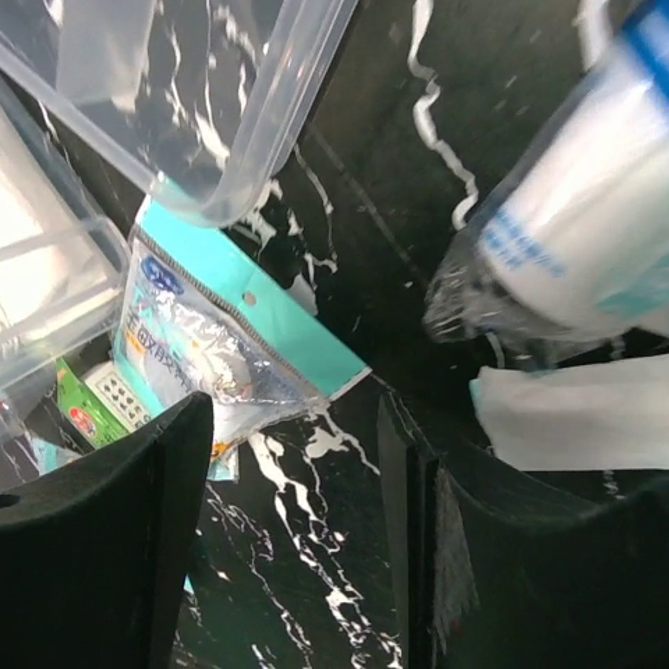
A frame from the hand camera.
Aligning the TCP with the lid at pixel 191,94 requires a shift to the left.
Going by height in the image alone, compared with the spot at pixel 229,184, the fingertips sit lower.
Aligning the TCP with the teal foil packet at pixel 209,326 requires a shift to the left.
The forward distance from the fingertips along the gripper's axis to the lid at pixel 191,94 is 65 millimetres.
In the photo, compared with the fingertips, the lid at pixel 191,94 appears higher.
